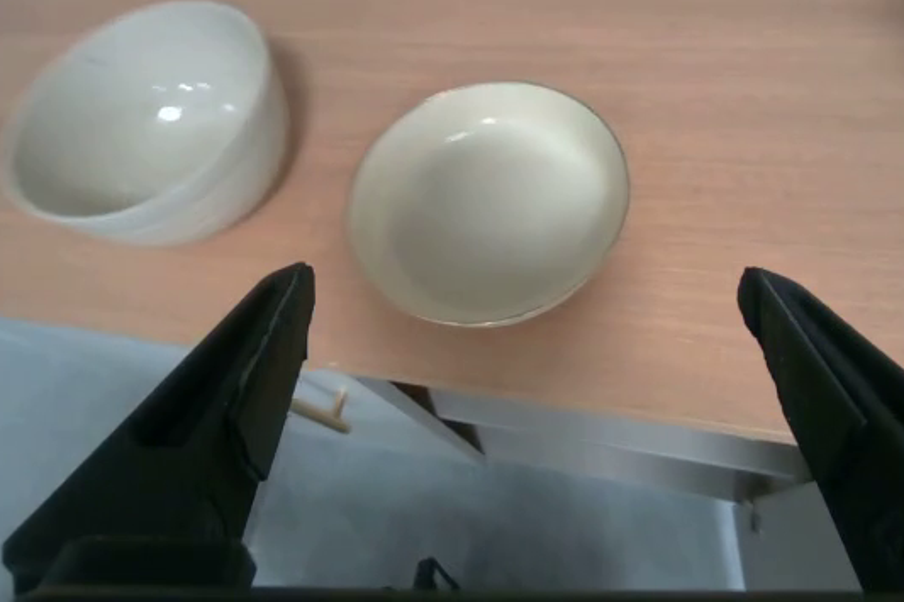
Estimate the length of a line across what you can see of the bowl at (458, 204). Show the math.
True size ≈ 14.2 cm
Edge pixels: (348, 204), (628, 204)
Size in the image = 628 - 348 = 280 px
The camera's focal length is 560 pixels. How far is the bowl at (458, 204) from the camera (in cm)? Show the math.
Depth = focal length * true size / size in the image = 560 * 14.2 / 280 = 28.4 cm
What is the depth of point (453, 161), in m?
0.315
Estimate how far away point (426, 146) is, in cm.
31.4
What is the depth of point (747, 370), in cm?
23.6
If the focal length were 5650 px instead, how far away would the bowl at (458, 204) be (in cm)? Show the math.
Depth = focal length * true size / size in the image = 5650 * 14.2 / 280 = 286.5 cm
